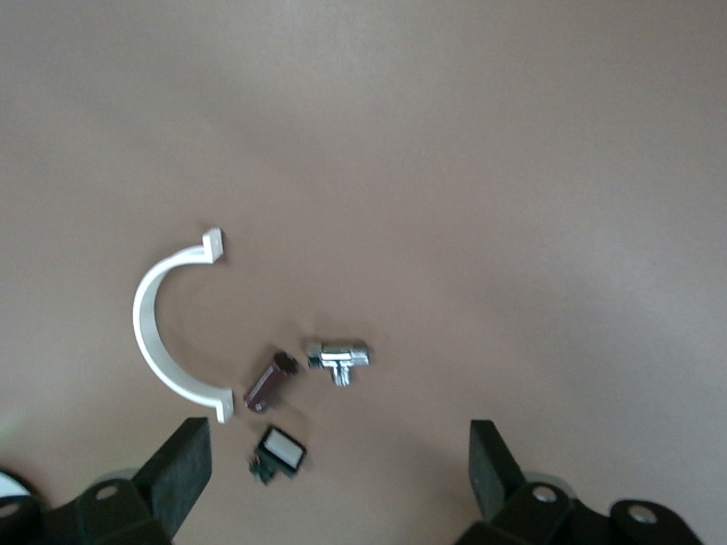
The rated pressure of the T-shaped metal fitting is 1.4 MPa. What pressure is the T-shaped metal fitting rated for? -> The T-shaped metal fitting is rated for 1.4 MPa.
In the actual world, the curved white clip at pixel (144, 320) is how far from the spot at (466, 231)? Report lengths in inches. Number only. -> 12.9
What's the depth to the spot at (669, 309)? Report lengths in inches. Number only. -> 15.1
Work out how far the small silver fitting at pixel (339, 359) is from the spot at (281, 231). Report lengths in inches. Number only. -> 5.2
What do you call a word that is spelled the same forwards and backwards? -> A palindrome
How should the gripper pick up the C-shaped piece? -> Grip it gently across the thin band near the middle of the curve so that it doesn't bend or slip.
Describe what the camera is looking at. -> A few small objects lie close together on a plain, smooth surface, including a large curved piece, a shiny T-shaped fitting, a short cylinder and a small rectangular part. Two gripper fingers reach in from the bottom edge, and the rest of the surface is empty.
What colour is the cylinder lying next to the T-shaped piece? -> Dark reddish brown
